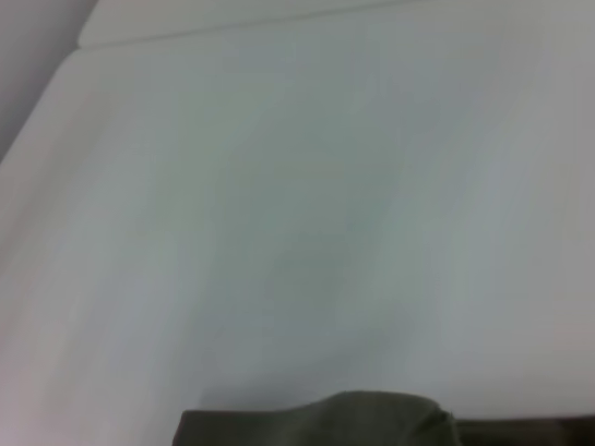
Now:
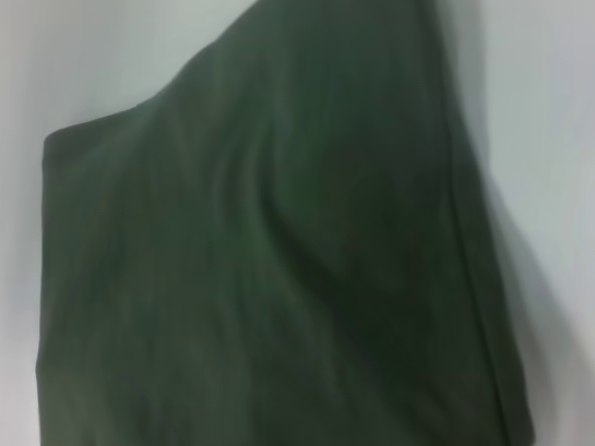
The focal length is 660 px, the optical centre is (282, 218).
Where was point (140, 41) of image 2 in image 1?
[319, 320]
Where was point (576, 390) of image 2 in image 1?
out of view
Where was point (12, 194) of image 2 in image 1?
[119, 431]
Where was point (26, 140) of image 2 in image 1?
[154, 374]
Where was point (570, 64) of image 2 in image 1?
out of view
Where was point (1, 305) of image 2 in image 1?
out of view
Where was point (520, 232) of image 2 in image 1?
out of view
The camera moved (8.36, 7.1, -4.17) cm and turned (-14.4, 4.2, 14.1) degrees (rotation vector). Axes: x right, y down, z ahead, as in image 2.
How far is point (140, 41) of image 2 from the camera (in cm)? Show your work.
Same point in image 1: (319, 320)
Lens distortion: small
With the camera's turn undone = (319, 320) rotated by (14.4, -4.2, -14.1) degrees = (274, 149)
Shift in x = 274 - 140 = 134 px
Pixels from centre = 274 - 282 = -8 px
Depth = (focal length × move right - pixels from centre × move ahead) / shift = (660 × 8.36 - (-8) × (-4.17)) / 134 = (5517.6 - 33.36) / 134 = 5484.24 / 134 = 40.9 cm
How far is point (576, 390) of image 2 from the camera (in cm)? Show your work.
Same point in image 1: out of view, so can't triangulate
Depth ≈ 22.8 cm
